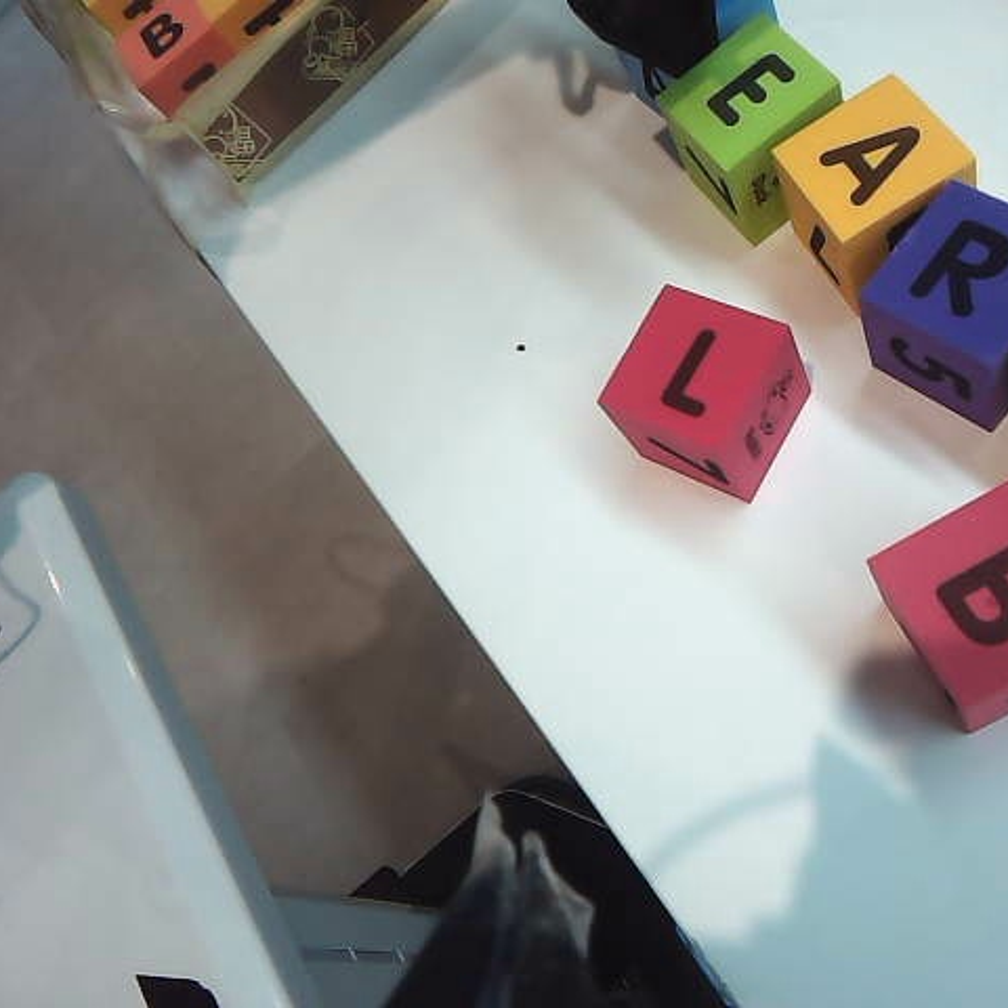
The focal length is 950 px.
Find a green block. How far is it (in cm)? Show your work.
Location: (748, 106)
Opposite edges: (694, 182), (822, 63)
Span in the image = √((822 − 694)² + (182 − 63)²) = 175 px
Physical span ≈ 6.7 cm
Distance from the camera = focal length × physical span / span in the image = 950 × 6.7 / 175 = 36.4 cm
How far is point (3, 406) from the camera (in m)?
1.783
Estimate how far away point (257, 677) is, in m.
1.367
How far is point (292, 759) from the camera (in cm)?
130.0
